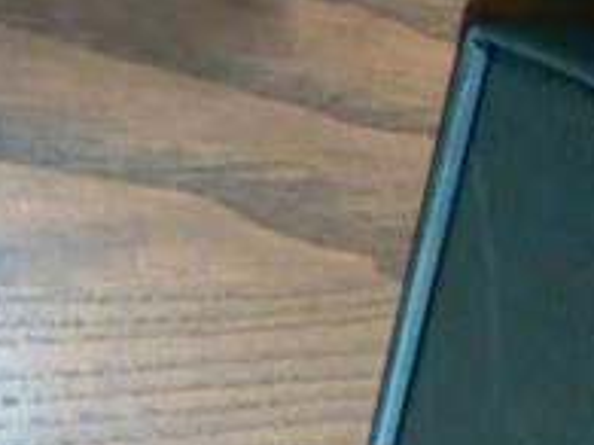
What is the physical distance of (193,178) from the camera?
0.129 m

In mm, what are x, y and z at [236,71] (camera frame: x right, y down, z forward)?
(-8, -19, 125)

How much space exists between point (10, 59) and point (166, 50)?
1.8cm

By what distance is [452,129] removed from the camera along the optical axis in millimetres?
144

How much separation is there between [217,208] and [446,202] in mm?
37

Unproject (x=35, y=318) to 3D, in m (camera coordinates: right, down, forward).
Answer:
(-0.033, 0.012, 0.127)

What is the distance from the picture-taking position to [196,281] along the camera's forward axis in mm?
137

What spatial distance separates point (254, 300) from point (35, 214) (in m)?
0.036

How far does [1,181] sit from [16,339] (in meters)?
0.022

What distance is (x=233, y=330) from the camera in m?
0.143

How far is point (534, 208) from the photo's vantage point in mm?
136

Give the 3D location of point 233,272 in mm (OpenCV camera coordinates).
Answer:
(-9, 7, 139)

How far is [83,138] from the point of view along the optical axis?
0.119 m

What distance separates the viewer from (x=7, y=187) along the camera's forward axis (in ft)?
0.386

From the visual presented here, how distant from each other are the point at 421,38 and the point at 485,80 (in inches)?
0.47

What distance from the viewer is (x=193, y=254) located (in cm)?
13.4

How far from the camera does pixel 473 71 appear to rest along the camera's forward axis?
140 mm
